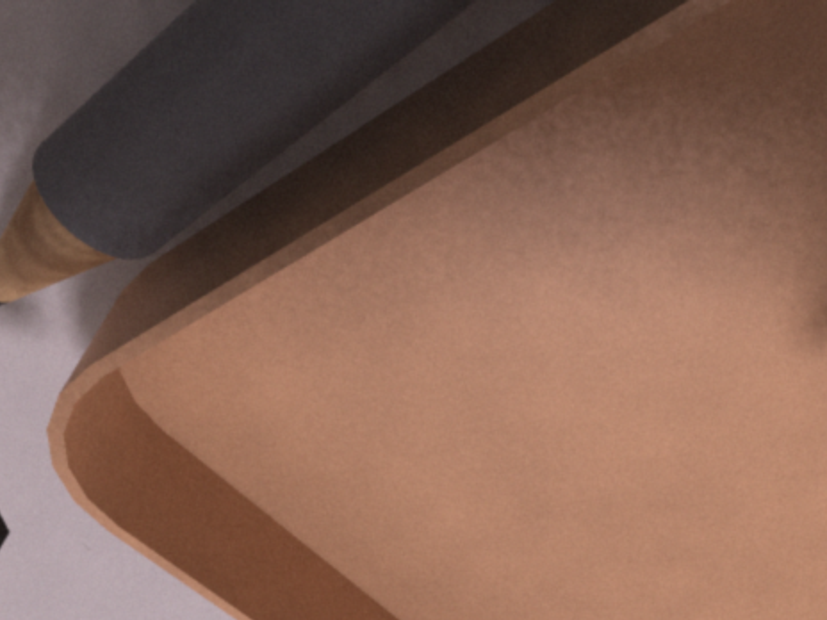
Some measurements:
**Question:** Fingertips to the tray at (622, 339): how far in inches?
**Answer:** 1.5 inches

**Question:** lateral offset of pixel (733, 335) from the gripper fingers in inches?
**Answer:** 1.6 inches right

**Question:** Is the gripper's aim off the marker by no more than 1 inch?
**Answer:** No

